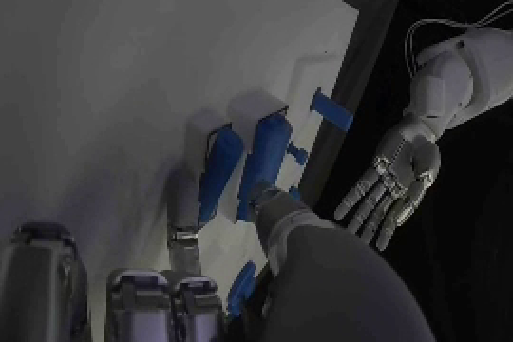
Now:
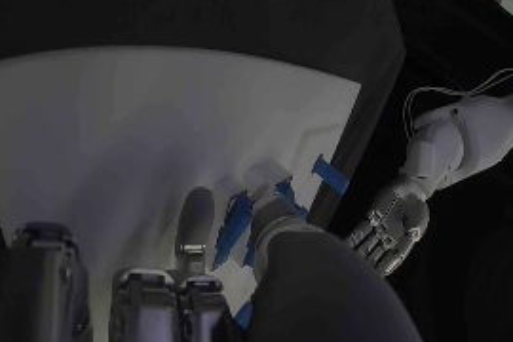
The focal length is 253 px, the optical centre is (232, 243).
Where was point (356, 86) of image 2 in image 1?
[354, 12]
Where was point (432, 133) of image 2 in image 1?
[439, 67]
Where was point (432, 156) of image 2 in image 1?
[441, 92]
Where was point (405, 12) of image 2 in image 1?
out of view
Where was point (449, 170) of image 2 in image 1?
[459, 106]
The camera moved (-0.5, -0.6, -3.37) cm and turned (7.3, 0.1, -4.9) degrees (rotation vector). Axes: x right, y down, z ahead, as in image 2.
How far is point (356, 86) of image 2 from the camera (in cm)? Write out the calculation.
In image 1: (354, 12)
Lens distortion: too large to triangulate
Depth ≈ 30.2 cm
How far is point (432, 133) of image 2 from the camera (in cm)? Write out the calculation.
In image 1: (439, 67)
Lens distortion: too large to triangulate
Depth ≈ 34.8 cm
